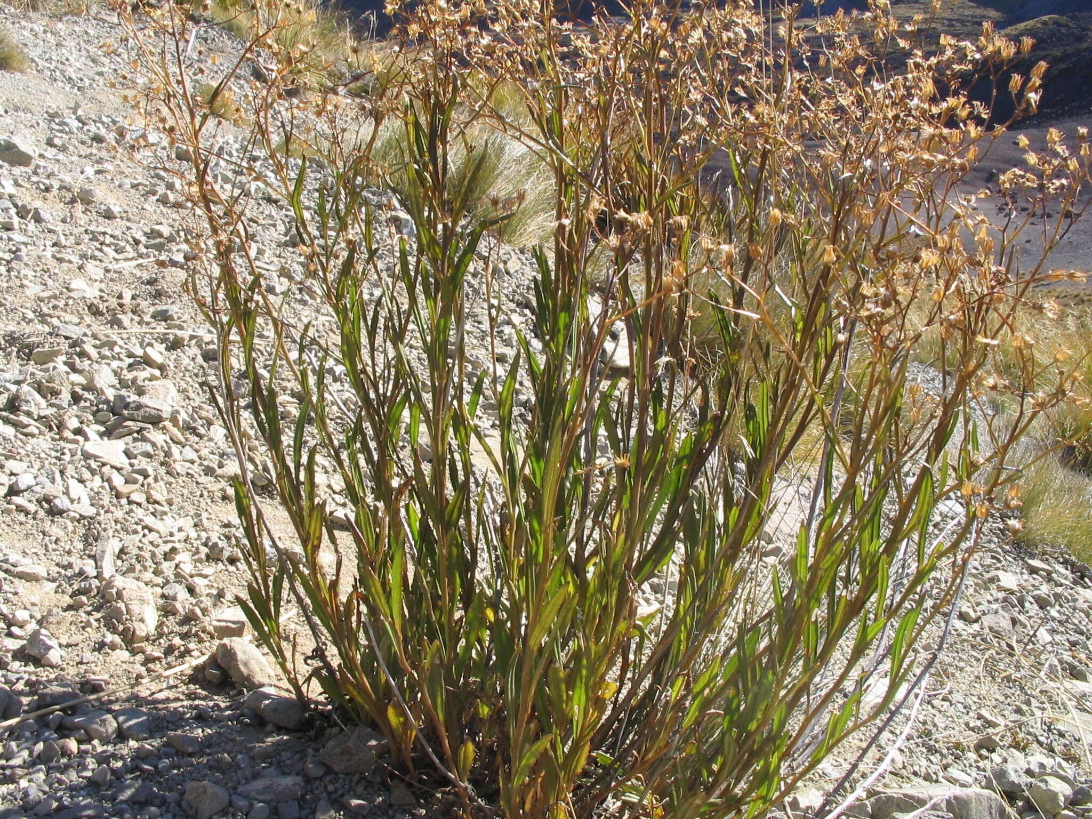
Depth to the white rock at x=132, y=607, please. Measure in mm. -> 1166
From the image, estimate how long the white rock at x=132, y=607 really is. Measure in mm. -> 60
